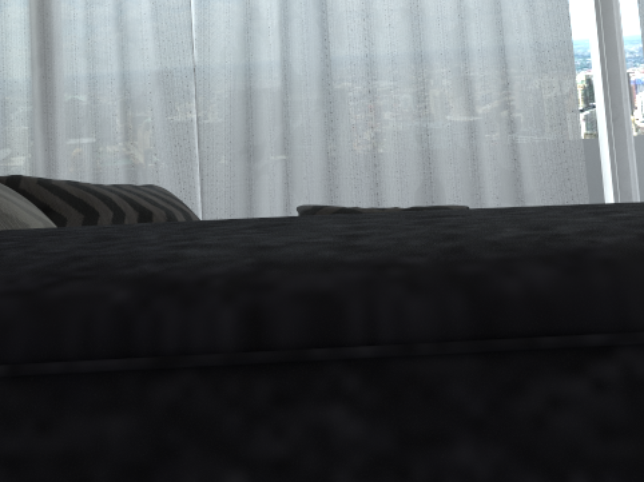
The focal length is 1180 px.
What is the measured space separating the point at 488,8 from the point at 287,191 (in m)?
0.79

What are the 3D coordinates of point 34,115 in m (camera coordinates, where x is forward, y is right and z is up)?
(3.52, -0.87, 0.38)

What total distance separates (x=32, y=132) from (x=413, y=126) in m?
1.15

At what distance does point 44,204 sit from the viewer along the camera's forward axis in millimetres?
2388

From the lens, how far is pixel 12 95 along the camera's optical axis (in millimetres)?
3488

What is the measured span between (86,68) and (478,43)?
1173 millimetres

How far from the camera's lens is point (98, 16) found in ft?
11.5

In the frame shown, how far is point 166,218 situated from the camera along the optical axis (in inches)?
101

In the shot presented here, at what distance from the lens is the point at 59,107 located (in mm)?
3464

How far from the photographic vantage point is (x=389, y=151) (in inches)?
137

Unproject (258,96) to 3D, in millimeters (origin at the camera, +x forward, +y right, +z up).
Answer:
(3440, -186, 423)

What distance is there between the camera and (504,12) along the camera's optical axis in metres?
3.42

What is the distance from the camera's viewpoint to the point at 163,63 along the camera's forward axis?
347 centimetres

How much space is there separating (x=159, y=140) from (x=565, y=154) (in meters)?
1.18

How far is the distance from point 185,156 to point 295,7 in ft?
1.83

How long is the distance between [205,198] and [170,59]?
0.43m

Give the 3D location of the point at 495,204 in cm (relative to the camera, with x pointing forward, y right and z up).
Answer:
(347, 50, 11)

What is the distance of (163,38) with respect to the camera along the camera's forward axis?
11.4 feet
